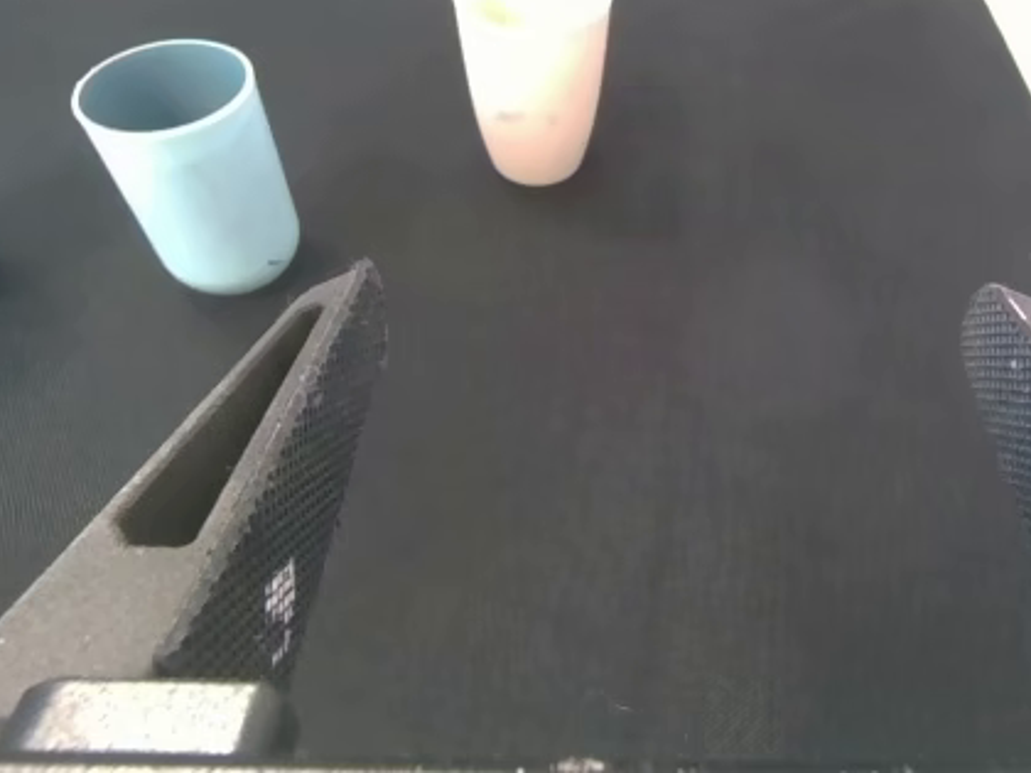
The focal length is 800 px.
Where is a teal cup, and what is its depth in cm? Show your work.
Pixel: (195, 160)
Edges: (130, 205), (269, 122)
Span in pixels = √((269 − 130)² + (205 − 122)²) = 162 px
Real span ≈ 6.9 cm
Depth = focal length × real span ÷ span in pixels = 800 × 6.9 ÷ 162 = 34.1 cm
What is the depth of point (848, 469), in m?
0.345
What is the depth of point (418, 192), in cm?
44.8
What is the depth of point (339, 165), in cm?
46.1
